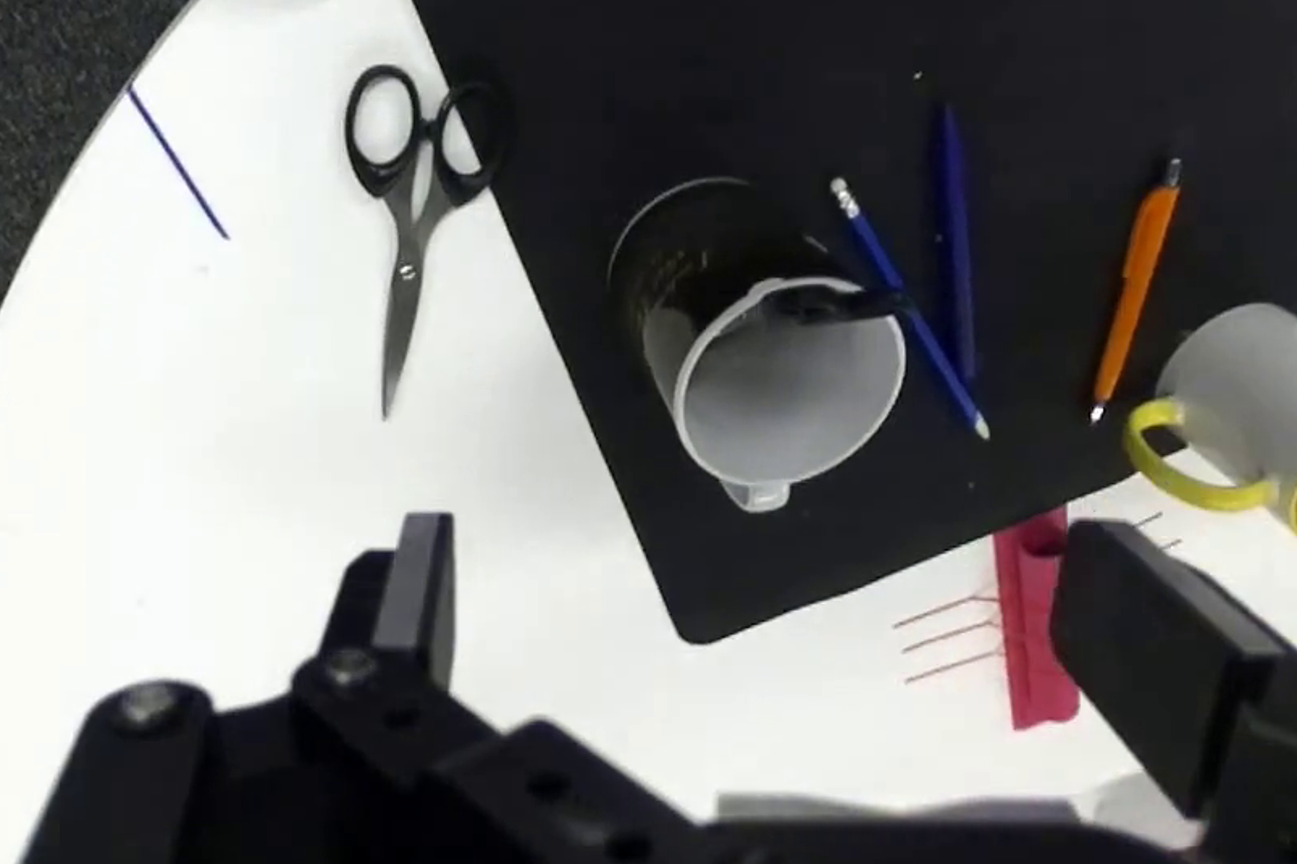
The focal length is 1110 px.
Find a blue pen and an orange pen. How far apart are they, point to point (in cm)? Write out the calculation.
Blue pen: at (842, 191), depth ≈ 47.0 cm
Orange pen: at (1157, 207), depth ≈ 50.3 cm
Offset across the image ≈ 15.3 cm
Depth offset = 50.3 − 47.0 = 3.3 cm
Total distance = √(offset across the image² + depth offset²) = √(15.3² + 3.3²) = 15.7 cm
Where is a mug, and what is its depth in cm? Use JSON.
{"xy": [1271, 393], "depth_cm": 53.3}
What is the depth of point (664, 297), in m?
0.417
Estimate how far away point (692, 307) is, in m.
0.397
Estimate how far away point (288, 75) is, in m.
0.404
